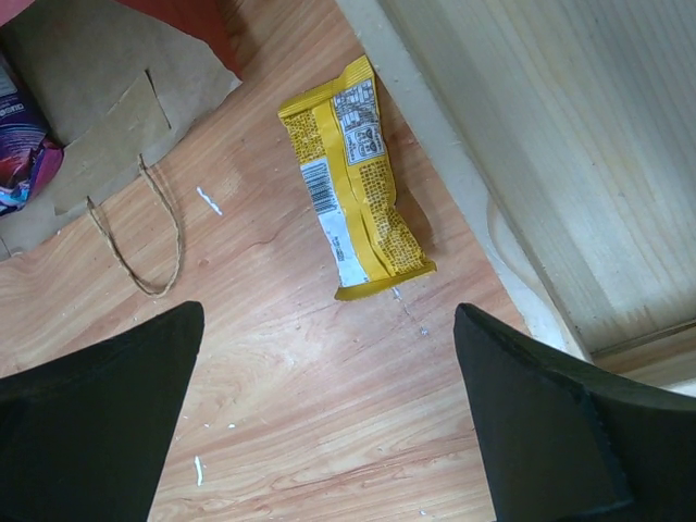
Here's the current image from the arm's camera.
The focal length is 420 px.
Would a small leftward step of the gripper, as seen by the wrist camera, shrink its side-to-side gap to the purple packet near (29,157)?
yes

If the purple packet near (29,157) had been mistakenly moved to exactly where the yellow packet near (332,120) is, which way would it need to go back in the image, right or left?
left

